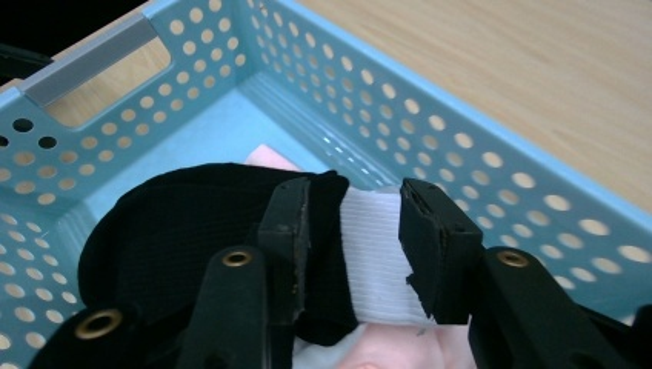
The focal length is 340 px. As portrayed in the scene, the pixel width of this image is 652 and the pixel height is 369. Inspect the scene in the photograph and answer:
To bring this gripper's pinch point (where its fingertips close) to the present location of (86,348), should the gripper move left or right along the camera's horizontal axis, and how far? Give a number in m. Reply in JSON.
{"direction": "left", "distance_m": 0.046}

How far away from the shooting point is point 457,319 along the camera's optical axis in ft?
0.258

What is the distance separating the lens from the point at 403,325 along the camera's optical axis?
0.170 m

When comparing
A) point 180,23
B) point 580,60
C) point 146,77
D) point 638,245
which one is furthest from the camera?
point 146,77

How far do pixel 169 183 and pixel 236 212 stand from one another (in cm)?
6.0

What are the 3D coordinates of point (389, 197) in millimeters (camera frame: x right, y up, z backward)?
(37, -8, -193)

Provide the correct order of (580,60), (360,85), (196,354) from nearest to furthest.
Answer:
1. (196,354)
2. (360,85)
3. (580,60)

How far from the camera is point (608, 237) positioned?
0.421 ft

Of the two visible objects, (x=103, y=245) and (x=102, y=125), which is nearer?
(x=103, y=245)

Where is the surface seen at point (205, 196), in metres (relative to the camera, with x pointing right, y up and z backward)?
(-0.070, -0.007, -0.196)

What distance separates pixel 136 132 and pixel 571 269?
27.3 centimetres

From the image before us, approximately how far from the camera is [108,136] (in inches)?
8.83

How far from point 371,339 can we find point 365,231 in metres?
0.055

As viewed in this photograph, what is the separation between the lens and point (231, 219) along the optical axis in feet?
0.602

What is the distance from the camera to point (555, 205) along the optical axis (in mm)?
137

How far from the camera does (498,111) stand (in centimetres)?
24.3

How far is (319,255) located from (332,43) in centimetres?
11.2

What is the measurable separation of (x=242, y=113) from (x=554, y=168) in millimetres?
210

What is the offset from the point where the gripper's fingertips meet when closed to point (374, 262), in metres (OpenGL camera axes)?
(0.017, -0.034, -0.062)

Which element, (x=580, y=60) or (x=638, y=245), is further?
(x=580, y=60)

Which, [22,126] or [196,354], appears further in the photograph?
[22,126]

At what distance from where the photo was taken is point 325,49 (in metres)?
0.191

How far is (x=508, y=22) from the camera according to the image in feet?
0.926

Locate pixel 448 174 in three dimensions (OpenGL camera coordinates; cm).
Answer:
(6.6, 0.5, -17.8)

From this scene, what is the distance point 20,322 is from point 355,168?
19.0cm

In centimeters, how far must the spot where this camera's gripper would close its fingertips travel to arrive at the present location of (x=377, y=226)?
7.6

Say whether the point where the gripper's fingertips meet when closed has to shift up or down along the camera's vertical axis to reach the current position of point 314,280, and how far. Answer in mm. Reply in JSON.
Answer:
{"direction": "down", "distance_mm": 39}
